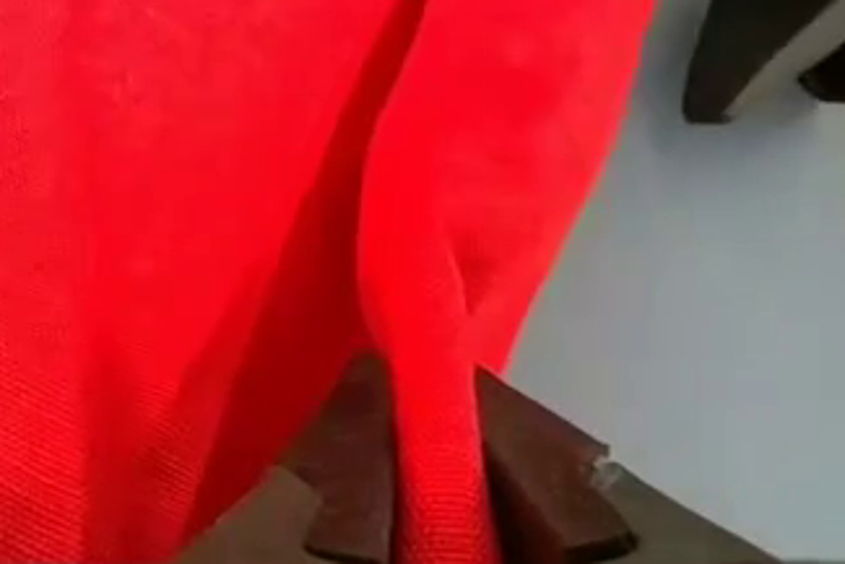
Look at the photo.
Operator: Please say if the red fabric at <55, 100> is on the left or right of the tool.
Robot: left
Operator: Along the approach vector, what's the offset from the TCP to the red fabric at <55, 100> in m?
Robot: 0.017 metres
